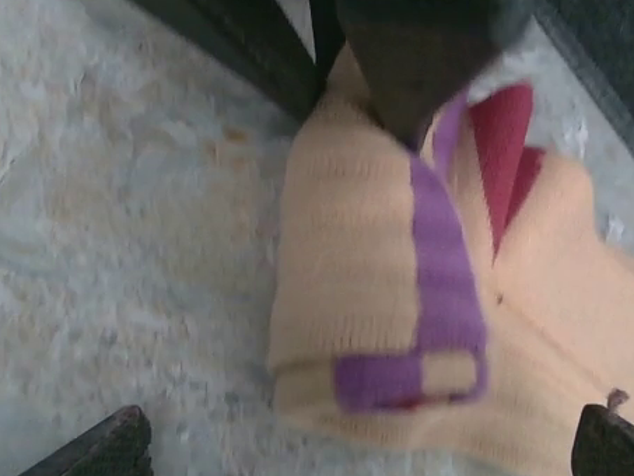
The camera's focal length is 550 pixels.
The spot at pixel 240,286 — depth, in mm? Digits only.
121
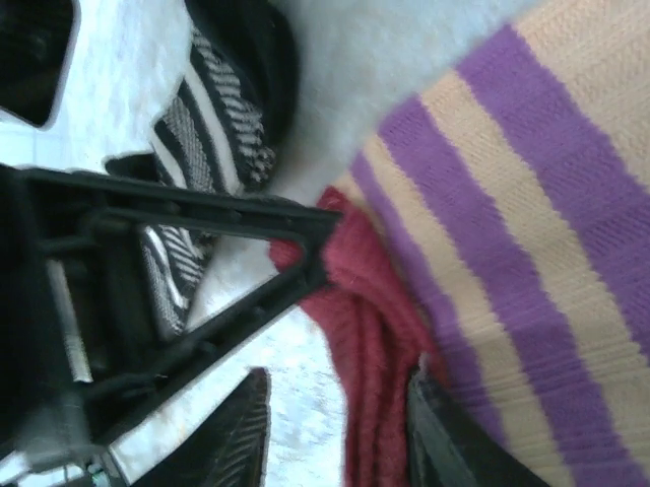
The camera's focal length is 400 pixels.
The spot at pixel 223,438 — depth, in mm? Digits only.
61
